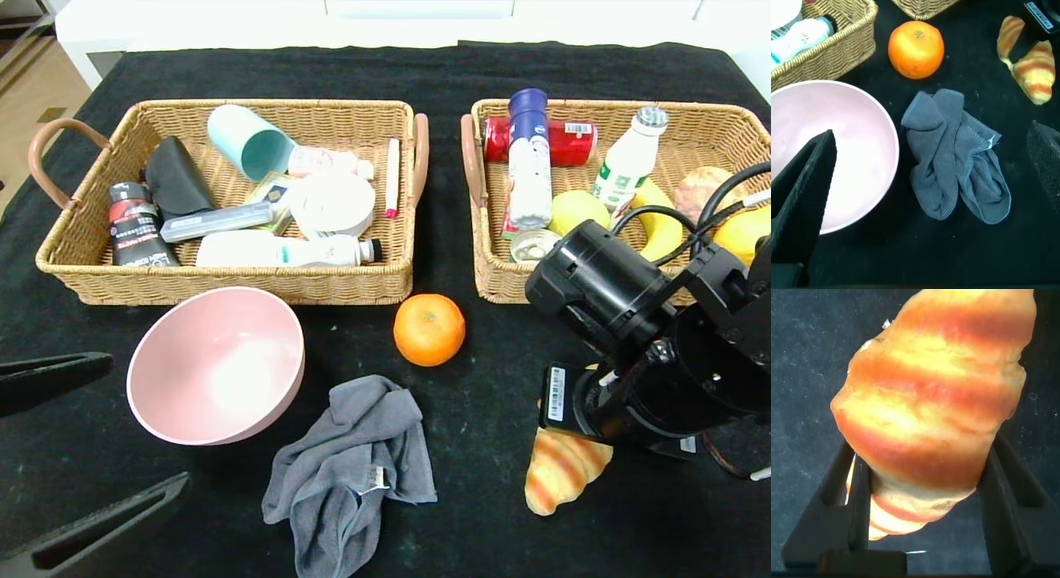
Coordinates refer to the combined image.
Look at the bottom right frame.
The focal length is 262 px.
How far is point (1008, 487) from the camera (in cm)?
9.4
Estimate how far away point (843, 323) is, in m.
0.104
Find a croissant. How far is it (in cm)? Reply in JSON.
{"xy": [932, 409], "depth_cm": 9.3}
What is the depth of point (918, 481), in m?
0.103
